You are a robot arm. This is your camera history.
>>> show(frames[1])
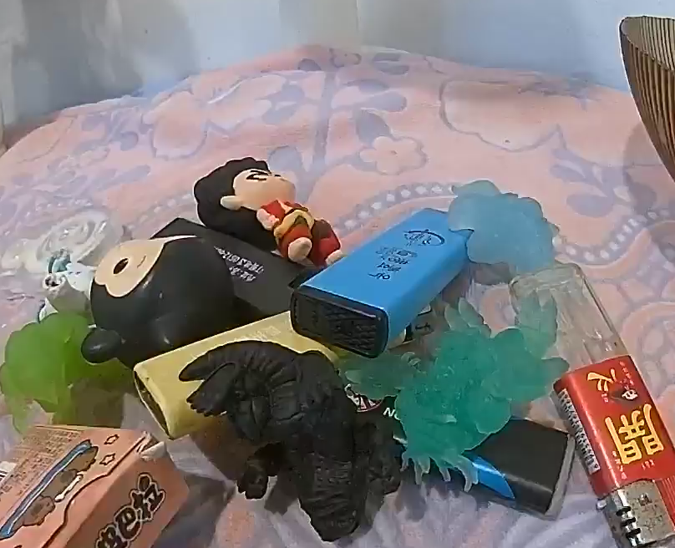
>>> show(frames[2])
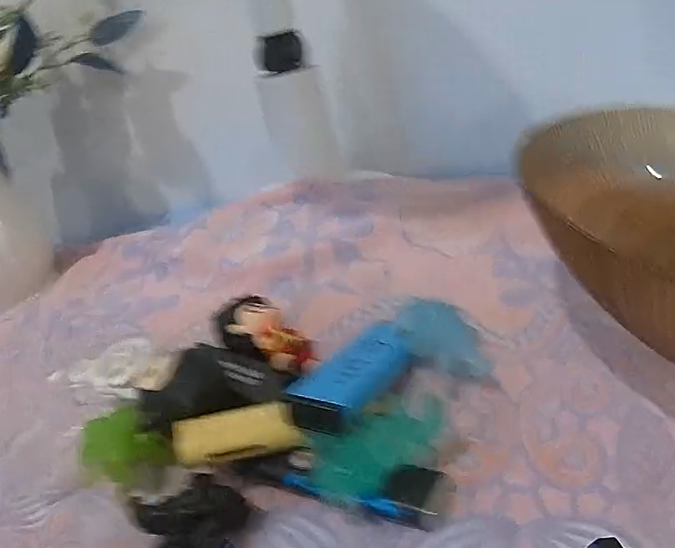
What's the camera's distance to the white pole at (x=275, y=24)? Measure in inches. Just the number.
13.5
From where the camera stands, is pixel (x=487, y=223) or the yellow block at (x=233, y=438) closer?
yellow block at (x=233, y=438)
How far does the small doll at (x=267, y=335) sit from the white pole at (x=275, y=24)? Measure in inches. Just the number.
9.3
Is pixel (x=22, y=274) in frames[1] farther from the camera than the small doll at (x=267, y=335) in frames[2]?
No.
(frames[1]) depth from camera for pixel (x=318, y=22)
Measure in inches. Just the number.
11.8
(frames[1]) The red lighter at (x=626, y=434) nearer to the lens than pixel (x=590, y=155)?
Yes.
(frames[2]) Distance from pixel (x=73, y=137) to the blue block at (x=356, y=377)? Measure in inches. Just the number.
19.4
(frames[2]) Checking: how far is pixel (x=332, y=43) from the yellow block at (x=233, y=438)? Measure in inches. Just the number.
13.9
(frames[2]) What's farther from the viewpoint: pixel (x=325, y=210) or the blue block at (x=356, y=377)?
pixel (x=325, y=210)
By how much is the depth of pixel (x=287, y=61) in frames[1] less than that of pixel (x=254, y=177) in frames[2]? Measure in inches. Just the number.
7.7
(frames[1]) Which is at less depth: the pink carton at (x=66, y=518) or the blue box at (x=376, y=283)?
pink carton
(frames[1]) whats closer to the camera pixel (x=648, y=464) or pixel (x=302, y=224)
pixel (x=648, y=464)
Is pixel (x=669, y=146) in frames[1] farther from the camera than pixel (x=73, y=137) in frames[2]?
No.
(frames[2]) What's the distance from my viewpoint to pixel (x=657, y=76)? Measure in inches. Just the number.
13.8
